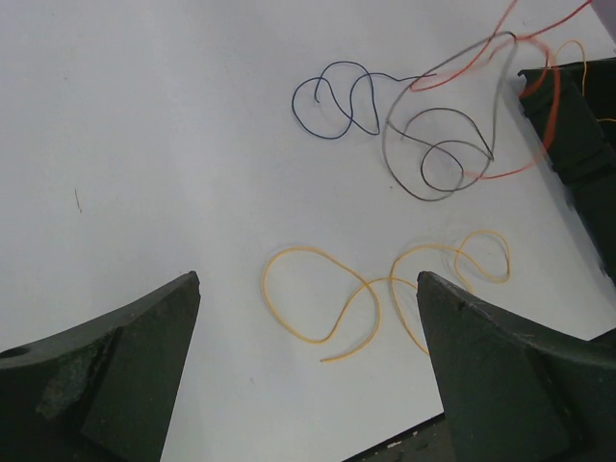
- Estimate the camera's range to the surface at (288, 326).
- 37.3 cm
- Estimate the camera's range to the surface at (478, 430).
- 9.6 cm
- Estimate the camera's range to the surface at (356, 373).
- 37.5 cm
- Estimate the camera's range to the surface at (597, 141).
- 45.0 cm
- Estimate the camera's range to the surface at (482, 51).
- 56.2 cm
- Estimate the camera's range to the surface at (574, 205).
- 50.5 cm
